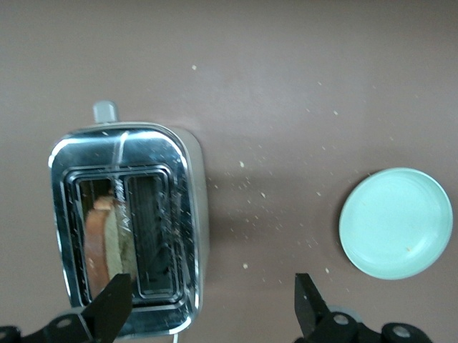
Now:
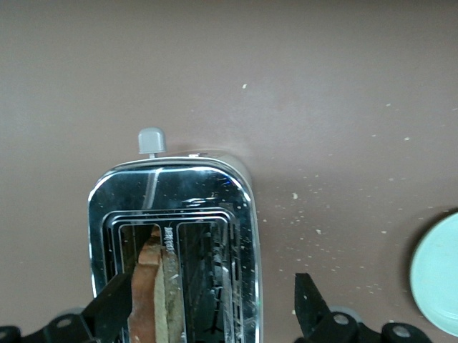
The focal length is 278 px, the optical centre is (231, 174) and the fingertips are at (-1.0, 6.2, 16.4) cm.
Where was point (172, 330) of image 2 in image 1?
[126, 267]
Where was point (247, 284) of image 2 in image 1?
[185, 225]
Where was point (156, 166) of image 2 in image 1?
[107, 130]
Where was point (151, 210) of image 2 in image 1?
[104, 166]
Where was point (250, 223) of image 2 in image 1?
[185, 174]
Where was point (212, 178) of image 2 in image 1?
[153, 139]
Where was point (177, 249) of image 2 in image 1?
[127, 198]
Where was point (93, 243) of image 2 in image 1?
[55, 195]
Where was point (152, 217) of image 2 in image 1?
[105, 172]
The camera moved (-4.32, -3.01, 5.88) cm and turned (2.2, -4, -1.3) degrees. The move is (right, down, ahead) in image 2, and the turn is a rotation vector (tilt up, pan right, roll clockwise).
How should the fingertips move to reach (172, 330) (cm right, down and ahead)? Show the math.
Same point in image 1: (126, 267)
Lens distortion: small
Without the rotation = (126, 267) rotated by (-2.2, 4, 1.3) degrees = (144, 274)
Parallax in y = 274 - 330 = -56 px
Pixels from centre = 274 - 174 = 100 px
Depth = (focal length * move down - pixels from centre * move ahead) / parallax = (278 * (-3.01) - 100 * 5.88) / (-56) = (-836.78 - 588) / (-56) = -1424.78 / (-56) = 25.4 cm
Right of the camera ~ -5.5 cm
Down from the camera ~ 14.4 cm
From the fingertips = (right, down, depth) - fingertips = (-5.5, 14.4, 25.4) - (-1.0, 6.2, 16.4) = (-4.5, 8.2, 9.0) cm
Would the fingertips close on that exact spot? no
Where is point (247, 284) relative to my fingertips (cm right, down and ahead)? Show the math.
Same point in image 1: (185, 225)
Lens distortion: small
Without the rotation = (185, 225) rotated by (-2.2, 4, 1.3) degrees = (203, 235)
Parallax in y = 235 - 284 = -49 px
Pixels from centre = 235 - 174 = 61 px
Depth = (focal length * move down - pixels from centre * move ahead) / parallax = (278 * (-3.01) - 61 * 5.88) / (-49) = (-836.78 - 358.68) / (-49) = -1195.46 / (-49) = 24.4 cm
Right of the camera = (x - centre x) * depth / focal length = (247 - 231) * 24.4 / 278 = 1.4 cm
Down from the camera = (y - centre y) * depth / focal length = (284 - 174) * 24.4 / 278 = 9.7 cm
From the fingertips = (right, down, depth) - fingertips = (1.4, 9.7, 24.4) - (-1.0, 6.2, 16.4) = (2.4, 3.5, 8.0) cm
Would the fingertips close on that exact spot? no
